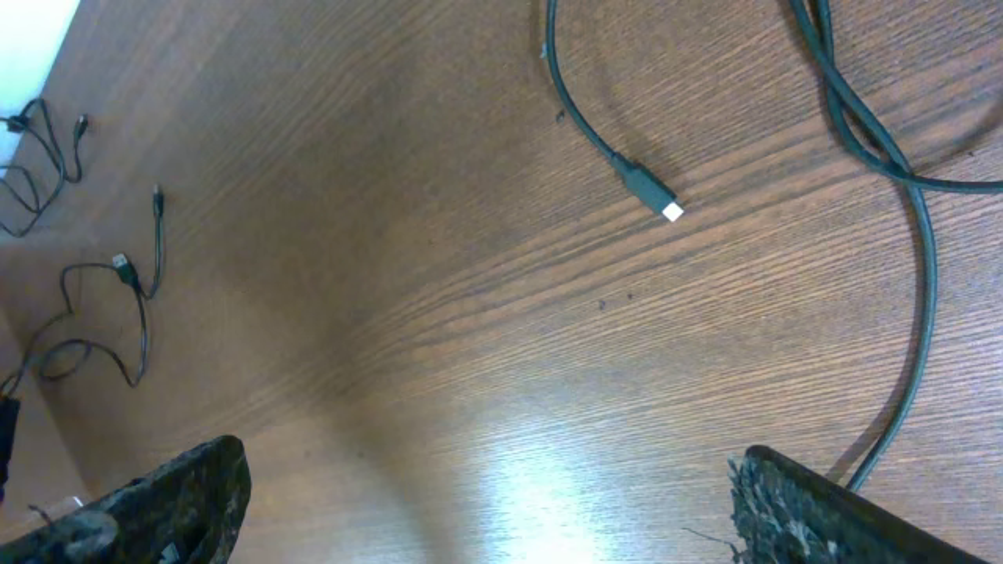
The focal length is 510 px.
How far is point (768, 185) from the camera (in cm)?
21.3
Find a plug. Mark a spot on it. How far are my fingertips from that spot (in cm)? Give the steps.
Where the fingertips would meet: pixel (496, 468), depth ≈ 9.5 cm
Plug: pixel (649, 188), depth ≈ 23.4 cm
Ahead = object depth - fingertip depth = 23.4 - 9.5 = 13.9 cm
Right of the fingertips ≈ 7.0 cm
Down from the fingertips ≈ -7.7 cm
Distance = √(ahead² + right² + down²) = √(13.9² + 7.0² + (-7.7)²) = 17.4 cm
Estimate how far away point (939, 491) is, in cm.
20.6
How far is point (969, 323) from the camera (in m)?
0.19
